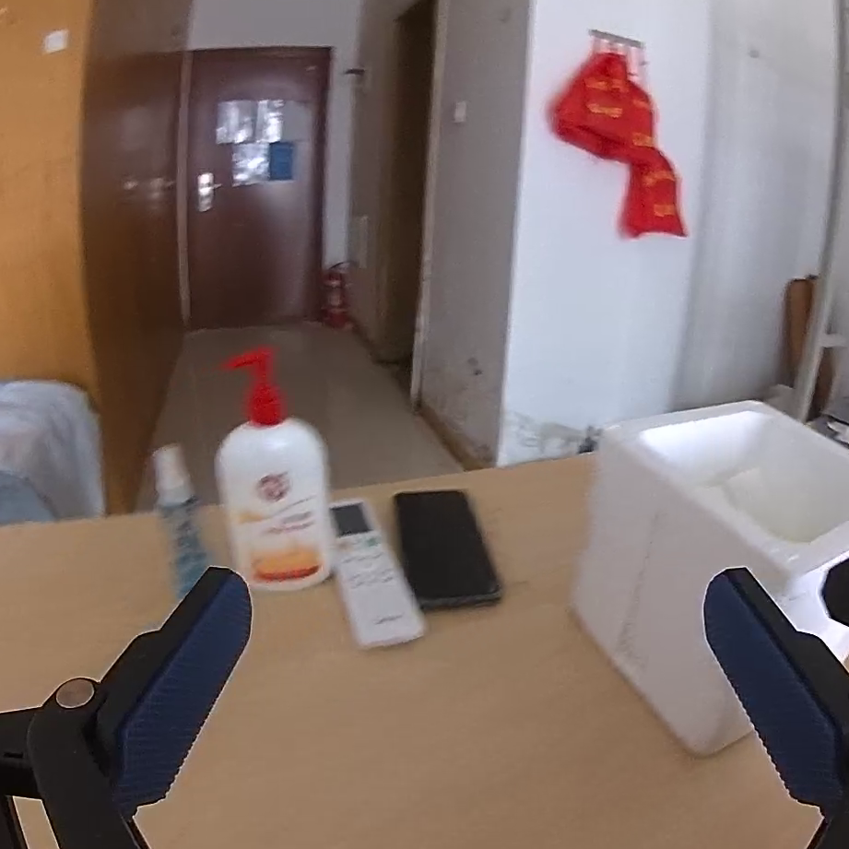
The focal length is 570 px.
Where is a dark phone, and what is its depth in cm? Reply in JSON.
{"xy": [443, 552], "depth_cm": 48.2}
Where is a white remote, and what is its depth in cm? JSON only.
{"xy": [382, 607], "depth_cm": 40.2}
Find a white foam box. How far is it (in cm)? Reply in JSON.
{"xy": [700, 494], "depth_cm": 29.7}
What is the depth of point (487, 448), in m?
2.00
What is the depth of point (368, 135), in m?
3.18
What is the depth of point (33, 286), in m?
1.21
